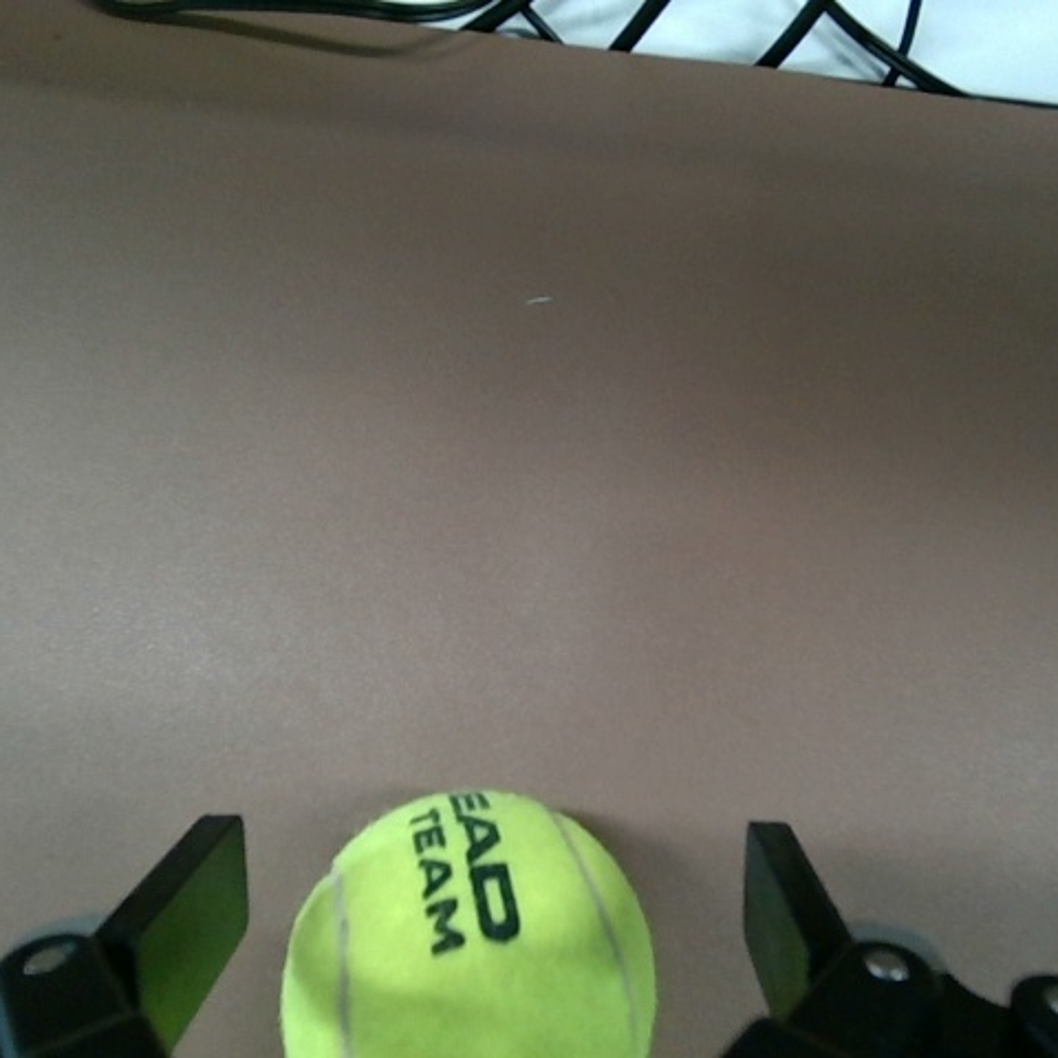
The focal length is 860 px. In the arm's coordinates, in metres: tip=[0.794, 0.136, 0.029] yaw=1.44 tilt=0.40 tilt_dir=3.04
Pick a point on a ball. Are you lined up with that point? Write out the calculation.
Ball: pixel (472, 931)
Where the gripper would land: (502, 842)
Gap right in the picture ≈ -0.004 m
Gap up in the picture ≈ -0.012 m
Picture right, in the arm's axes = (cos(yaw), sin(yaw)) = (cos(1.44), sin(1.44)) = (0.130, 0.991)
Picture up, in the arm's axes = (-sin(yaw), cos(yaw)) = (-0.991, 0.130)
Move = gap right × picture right + gap up × picture up = -0.004 × (0.130, 0.991) + (-0.012) × (-0.991, 0.130) = (0.011, -0.006) m
Goal = tip + move = (0.794, 0.136) + (0.011, -0.006) = (0.805, 0.130) m
Length of the move = √(0.011² + (-0.006)²) = 0.013 m
Lined up (within 0.02 m)? 0.013 < 0.02, so yes
